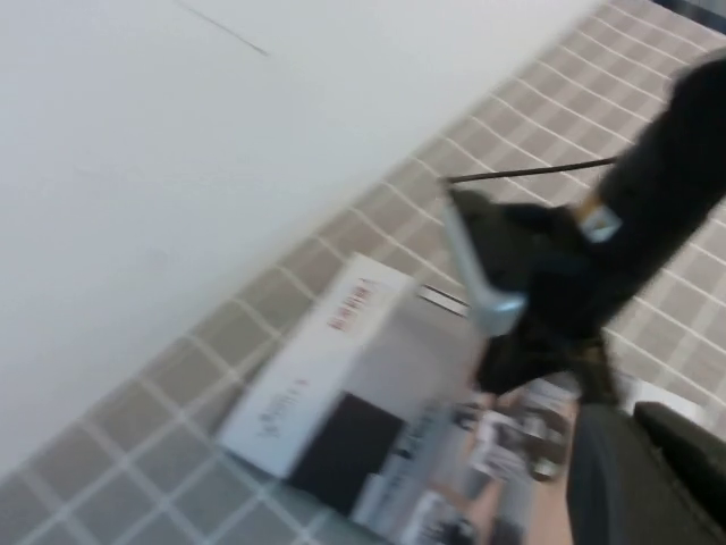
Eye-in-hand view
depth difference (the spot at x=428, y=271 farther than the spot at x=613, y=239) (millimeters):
255
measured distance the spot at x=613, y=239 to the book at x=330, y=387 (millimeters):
248
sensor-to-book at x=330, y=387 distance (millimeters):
526
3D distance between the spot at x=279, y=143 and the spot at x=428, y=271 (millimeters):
180
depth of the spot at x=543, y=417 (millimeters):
516
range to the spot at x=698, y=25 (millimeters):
938
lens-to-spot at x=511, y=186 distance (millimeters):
700
